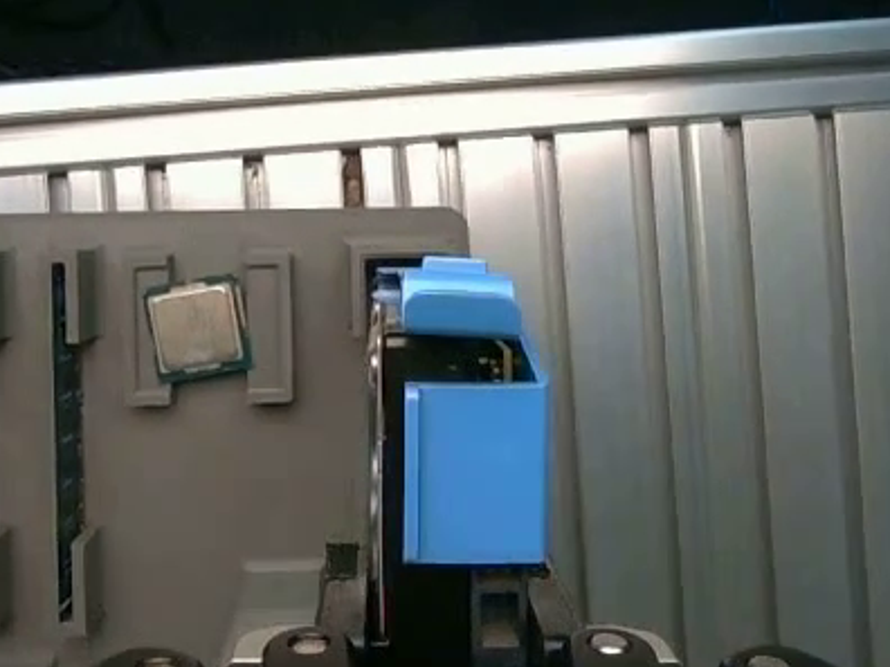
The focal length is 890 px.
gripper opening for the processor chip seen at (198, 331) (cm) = 3.6
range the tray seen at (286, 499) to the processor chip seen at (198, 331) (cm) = 7.7
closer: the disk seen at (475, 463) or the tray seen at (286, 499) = disk
